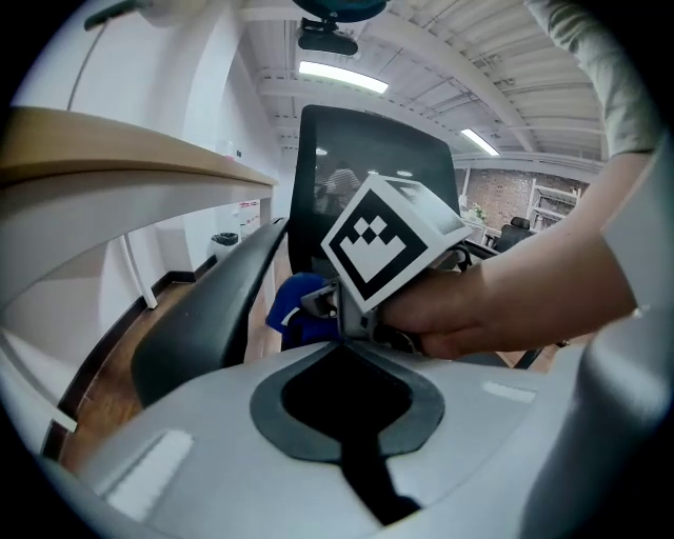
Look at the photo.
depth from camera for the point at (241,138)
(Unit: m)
I'd estimate 1.909 metres.
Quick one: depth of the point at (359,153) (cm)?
Maybe 35.0 centimetres.
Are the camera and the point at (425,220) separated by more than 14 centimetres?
no
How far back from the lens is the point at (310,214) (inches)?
Somewhere near 12.5 inches.
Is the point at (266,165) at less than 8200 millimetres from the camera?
yes
